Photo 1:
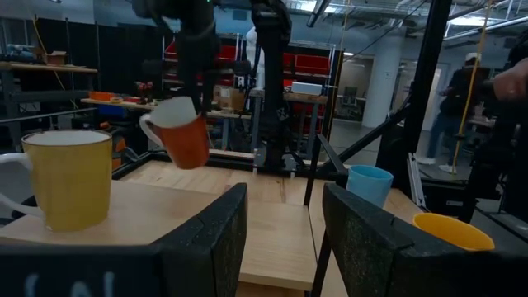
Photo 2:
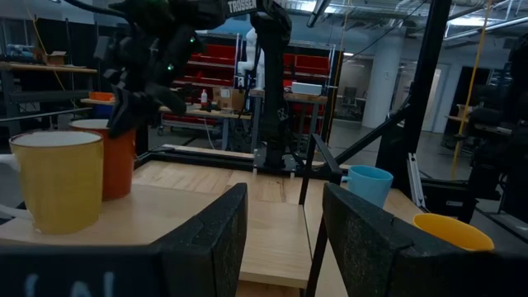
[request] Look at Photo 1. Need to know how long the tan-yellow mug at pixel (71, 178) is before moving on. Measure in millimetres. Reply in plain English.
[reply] The true length of the tan-yellow mug at pixel (71, 178), not its pixel size, is 137 millimeters.
